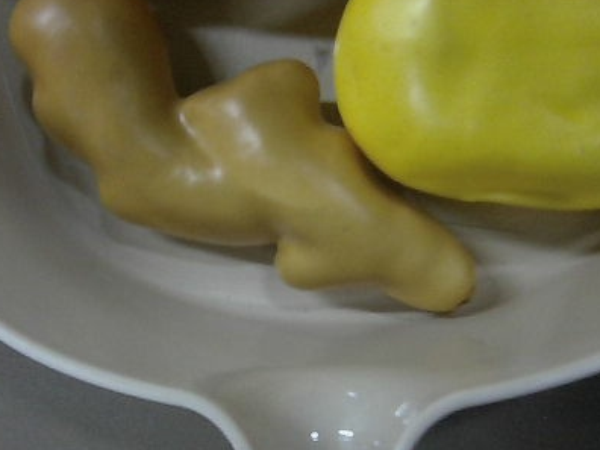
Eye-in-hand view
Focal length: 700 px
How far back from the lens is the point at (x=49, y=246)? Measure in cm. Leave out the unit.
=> 18.3
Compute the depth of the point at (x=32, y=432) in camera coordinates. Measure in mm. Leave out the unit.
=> 210
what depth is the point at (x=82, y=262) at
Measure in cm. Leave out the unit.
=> 18.5
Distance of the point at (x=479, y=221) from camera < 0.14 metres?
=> no
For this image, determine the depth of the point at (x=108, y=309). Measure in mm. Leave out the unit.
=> 173
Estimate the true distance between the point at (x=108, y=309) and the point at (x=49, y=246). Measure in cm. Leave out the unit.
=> 2.6
